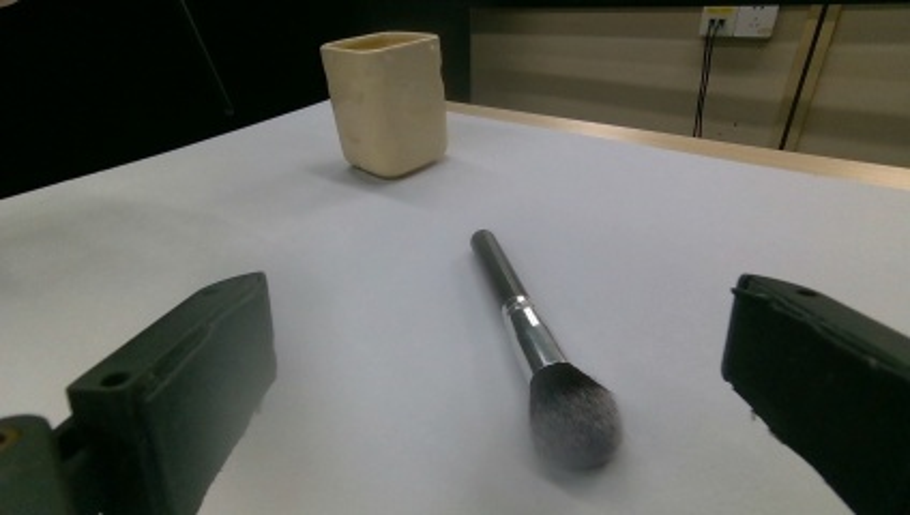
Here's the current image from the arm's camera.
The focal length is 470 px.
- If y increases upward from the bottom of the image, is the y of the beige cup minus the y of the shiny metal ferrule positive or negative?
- Positive
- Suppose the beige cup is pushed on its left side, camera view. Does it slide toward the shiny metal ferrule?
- Yes
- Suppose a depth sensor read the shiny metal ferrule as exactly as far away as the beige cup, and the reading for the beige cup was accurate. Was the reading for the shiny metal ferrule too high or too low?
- Too high
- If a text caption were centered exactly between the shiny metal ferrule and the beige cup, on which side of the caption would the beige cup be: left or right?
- Left
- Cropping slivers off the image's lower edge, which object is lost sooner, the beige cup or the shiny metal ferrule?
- The shiny metal ferrule
